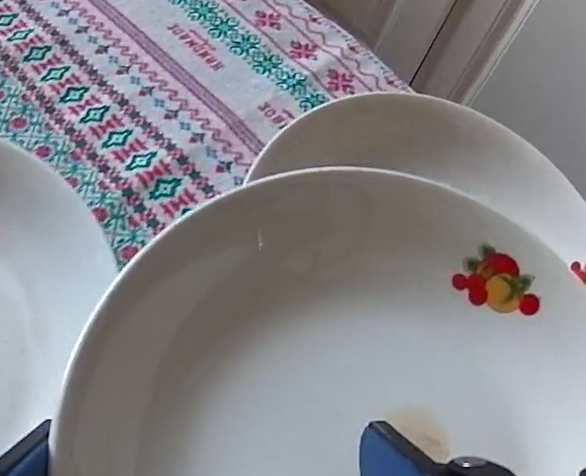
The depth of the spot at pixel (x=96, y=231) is 205 mm.
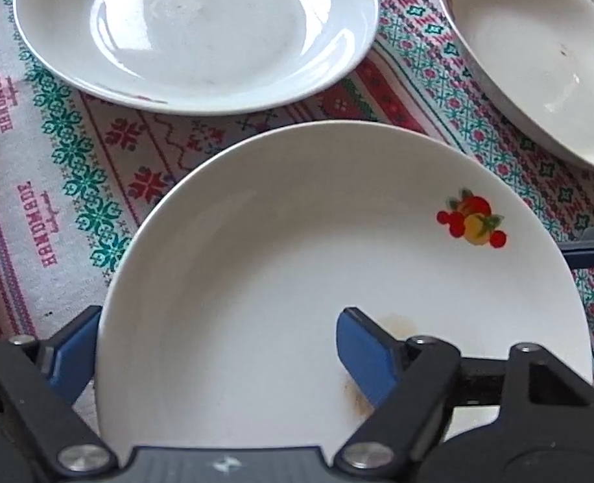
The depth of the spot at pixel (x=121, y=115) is 201 mm.
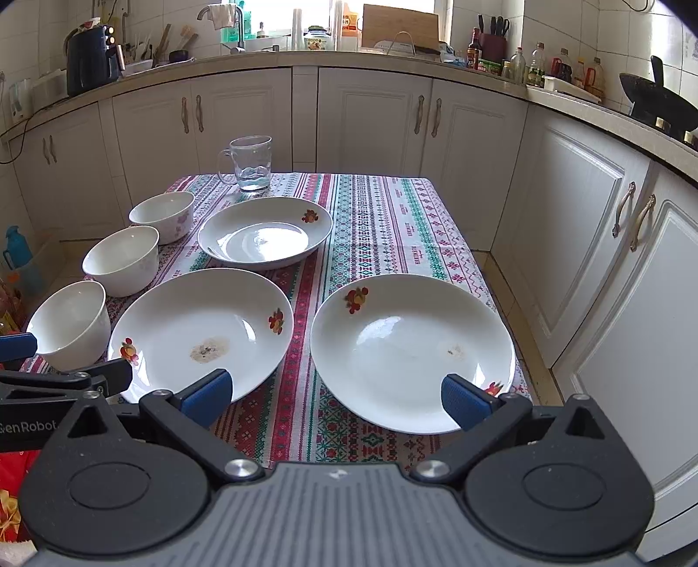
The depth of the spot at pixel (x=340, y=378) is 264 mm.
